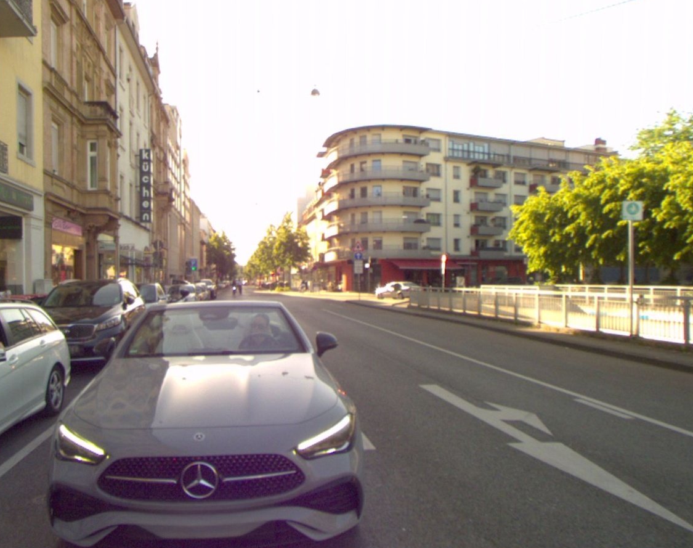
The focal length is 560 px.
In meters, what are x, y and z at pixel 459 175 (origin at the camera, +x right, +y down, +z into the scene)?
(12.24, -11.29, 69.16)

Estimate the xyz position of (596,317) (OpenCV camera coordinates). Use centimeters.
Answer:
(579, 107, 1490)

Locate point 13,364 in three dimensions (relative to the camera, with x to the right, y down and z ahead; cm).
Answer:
(-339, 92, 514)

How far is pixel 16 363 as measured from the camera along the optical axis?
5211mm

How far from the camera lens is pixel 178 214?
57.4 m

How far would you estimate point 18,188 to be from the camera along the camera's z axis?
599 inches

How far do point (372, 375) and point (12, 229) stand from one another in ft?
33.4

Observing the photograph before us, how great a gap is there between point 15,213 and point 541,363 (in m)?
14.6

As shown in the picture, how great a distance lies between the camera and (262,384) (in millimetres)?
3858

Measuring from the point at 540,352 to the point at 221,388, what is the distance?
449 inches

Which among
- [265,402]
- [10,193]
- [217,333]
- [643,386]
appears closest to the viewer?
[265,402]

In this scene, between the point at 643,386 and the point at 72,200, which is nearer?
the point at 643,386

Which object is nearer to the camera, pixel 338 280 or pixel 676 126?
pixel 676 126

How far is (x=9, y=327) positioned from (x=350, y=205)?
57.8m

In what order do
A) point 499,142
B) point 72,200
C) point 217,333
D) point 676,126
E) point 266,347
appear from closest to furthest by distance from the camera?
point 217,333
point 266,347
point 72,200
point 676,126
point 499,142

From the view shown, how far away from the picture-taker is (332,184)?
65.8 m

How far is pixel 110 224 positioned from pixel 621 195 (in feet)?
82.3

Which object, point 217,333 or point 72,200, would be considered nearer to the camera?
point 217,333

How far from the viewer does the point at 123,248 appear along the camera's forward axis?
29.2 metres

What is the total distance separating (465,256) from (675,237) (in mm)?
37077

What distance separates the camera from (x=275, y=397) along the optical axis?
359cm

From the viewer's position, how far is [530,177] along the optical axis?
75.6 m

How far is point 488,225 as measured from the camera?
69703 millimetres
